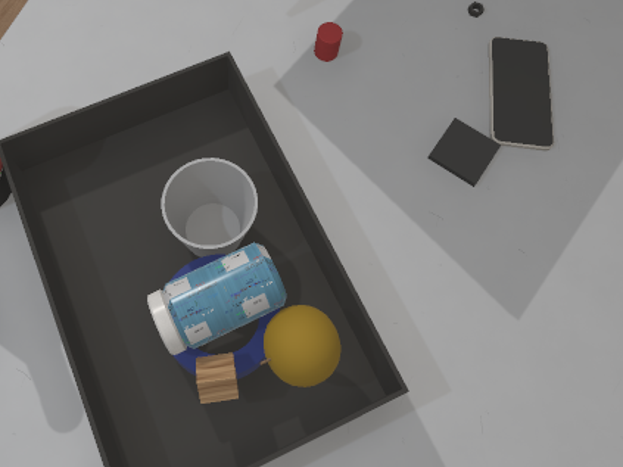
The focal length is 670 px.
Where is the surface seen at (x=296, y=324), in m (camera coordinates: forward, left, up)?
(0.581, 0.014, -0.076)

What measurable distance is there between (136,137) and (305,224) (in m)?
0.219

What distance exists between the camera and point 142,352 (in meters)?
0.663

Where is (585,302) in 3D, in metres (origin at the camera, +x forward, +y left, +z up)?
(0.729, -0.275, -0.067)

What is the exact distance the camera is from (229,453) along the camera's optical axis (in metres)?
0.646

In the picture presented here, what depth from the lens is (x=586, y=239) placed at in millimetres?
750

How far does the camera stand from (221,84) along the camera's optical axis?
0.743m

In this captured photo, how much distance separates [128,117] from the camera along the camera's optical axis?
2.328 ft

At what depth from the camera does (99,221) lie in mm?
697

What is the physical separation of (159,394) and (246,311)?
0.143 metres

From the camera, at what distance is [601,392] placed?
27.68 inches

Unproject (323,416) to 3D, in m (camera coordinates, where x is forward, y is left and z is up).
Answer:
(0.665, -0.008, -0.172)

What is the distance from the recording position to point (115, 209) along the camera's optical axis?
2.306 ft

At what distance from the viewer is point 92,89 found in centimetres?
74.6
